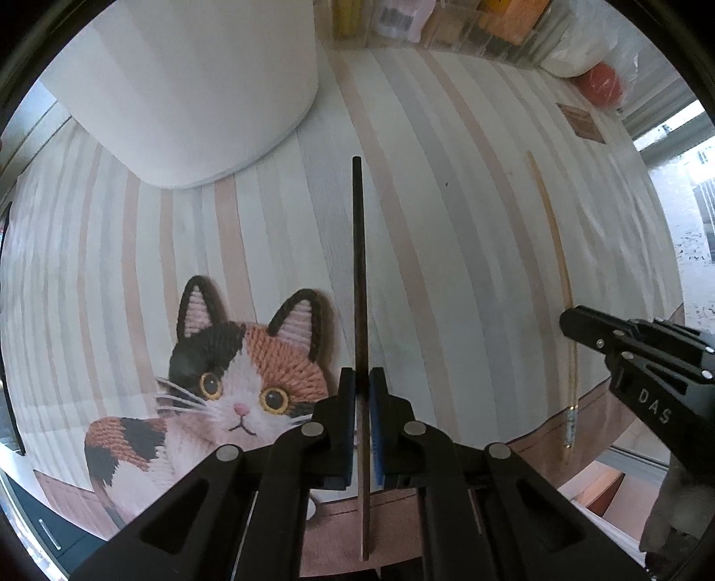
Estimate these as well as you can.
**Question:** Which one is more distant from the lens: the spot at pixel <378, 451> or the spot at pixel <211, 279>?
**Answer:** The spot at pixel <211, 279>

**Question:** what is distance of the spot at pixel <349, 187> to the camera
**Answer:** 17.5 cm

**Question:** Camera-to-spot at pixel <494, 166> range?
**Answer:** 18.7 cm

**Question:** How much further away from here is the spot at pixel <379, 205> than the spot at pixel <428, 454>?
**Answer:** 11.2 cm

